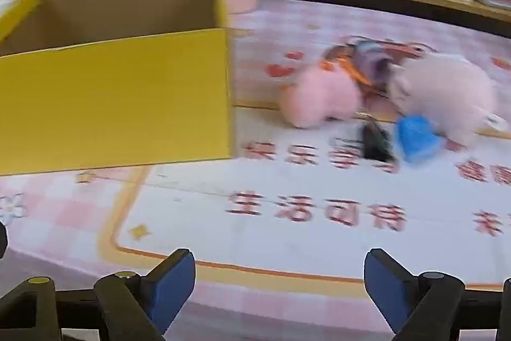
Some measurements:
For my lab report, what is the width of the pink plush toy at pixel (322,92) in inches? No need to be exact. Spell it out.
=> two inches
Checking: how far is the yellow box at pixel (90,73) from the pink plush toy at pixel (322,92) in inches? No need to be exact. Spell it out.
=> eight inches
